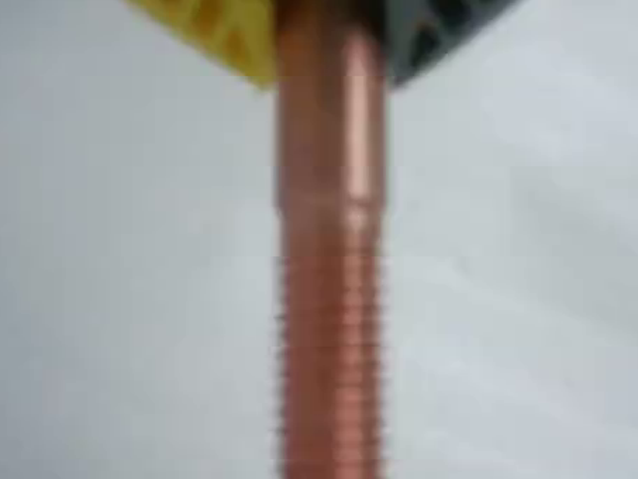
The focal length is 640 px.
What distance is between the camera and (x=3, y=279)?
9.96 inches

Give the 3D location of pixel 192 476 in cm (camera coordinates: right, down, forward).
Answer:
(-5.2, 9.8, 27.4)

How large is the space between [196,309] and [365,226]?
16.6cm

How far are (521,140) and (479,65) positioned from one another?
3.1 cm

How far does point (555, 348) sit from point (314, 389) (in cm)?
17.8

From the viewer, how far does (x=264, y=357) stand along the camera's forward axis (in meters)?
0.257

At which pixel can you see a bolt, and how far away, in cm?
[331,297], 9.8 cm

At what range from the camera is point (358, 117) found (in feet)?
0.315

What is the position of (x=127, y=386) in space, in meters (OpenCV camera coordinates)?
(-0.076, 0.059, 0.264)

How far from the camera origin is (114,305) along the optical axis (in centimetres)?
25.4

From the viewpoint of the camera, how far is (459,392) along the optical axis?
25.7 centimetres

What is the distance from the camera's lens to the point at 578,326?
246mm

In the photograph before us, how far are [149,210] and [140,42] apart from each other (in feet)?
0.199

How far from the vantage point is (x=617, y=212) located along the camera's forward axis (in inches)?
9.14

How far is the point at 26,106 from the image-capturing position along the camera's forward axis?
0.763 feet
